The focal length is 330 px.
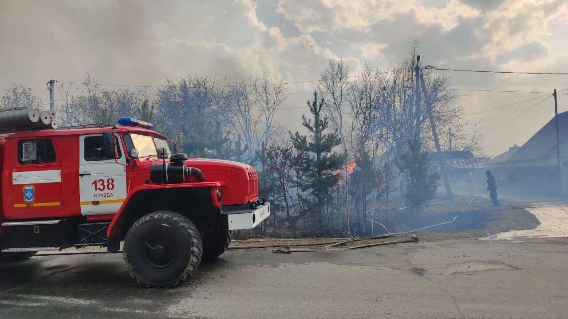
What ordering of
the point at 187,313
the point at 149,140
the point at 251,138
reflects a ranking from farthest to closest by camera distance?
the point at 251,138 → the point at 149,140 → the point at 187,313

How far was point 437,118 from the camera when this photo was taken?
3216cm

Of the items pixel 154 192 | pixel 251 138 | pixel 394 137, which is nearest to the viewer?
pixel 154 192

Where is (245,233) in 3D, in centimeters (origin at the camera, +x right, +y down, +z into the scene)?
(-183, 351, 1534)

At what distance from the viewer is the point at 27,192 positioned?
528 cm

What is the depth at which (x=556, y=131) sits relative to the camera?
32281 millimetres

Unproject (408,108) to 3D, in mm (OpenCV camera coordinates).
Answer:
(11992, -4878, 31234)

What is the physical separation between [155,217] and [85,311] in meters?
1.45

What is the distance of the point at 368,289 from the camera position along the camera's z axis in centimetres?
453

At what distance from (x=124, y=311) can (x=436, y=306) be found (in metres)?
3.81

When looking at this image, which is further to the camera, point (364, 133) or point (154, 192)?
point (364, 133)

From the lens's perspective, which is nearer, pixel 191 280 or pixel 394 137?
pixel 191 280

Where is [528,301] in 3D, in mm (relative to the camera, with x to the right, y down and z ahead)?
(3065, 1781, 4074)

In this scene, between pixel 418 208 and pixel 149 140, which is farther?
pixel 418 208

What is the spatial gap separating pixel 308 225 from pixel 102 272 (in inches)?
520

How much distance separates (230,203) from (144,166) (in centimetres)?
150

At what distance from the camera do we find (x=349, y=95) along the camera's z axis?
105ft

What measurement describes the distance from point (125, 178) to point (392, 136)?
97.7ft

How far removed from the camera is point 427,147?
3067 cm

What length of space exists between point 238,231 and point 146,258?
9.63m

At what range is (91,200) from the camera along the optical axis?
5.28 meters

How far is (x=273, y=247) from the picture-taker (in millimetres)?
7609

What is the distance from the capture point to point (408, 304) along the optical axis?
399 centimetres
